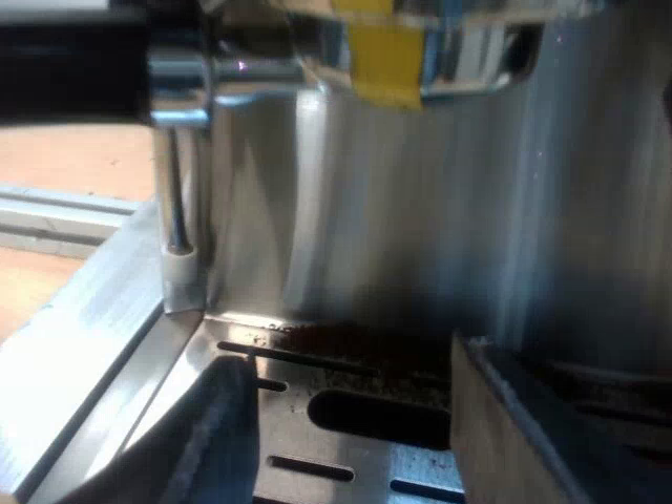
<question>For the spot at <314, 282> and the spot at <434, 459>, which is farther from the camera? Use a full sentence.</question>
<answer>Checking the spot at <314, 282> against the spot at <434, 459>, the farther from the camera turns out to be the spot at <314, 282>.</answer>
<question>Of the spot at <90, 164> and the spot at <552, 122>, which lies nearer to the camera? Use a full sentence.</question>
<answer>Out of the spot at <90, 164> and the spot at <552, 122>, closest to the camera is the spot at <552, 122>.</answer>
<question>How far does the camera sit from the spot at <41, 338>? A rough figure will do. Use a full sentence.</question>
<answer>The camera sees the spot at <41, 338> at a depth of 0.27 m.</answer>
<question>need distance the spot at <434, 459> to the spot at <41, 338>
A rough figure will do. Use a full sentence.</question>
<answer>The direct distance between the spot at <434, 459> and the spot at <41, 338> works out to 0.17 m.</answer>
